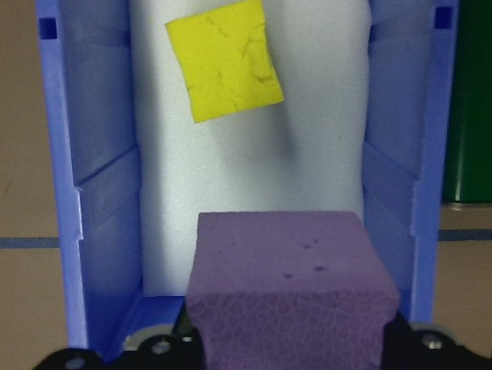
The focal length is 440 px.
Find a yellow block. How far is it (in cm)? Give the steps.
Pixel: (222, 58)
Edges: (212, 9), (238, 112)
Size in pixels = √((238 − 212)² + (112 − 9)²) = 106 px
True size ≈ 6.0 cm
Distance from the camera = focal length × true size ÷ size in pixels = 440 × 6.0 ÷ 106 = 24.9 cm
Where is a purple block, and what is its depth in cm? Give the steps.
Pixel: (292, 290)
Edges: (187, 291), (396, 291)
Size in pixels = 396 − 187 = 209 px
True size ≈ 5.5 cm
Distance from the camera = focal length × true size ÷ size in pixels = 440 × 5.5 ÷ 209 = 11.6 cm
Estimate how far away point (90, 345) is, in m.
0.25
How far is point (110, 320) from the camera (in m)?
0.28
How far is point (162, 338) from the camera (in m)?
0.11
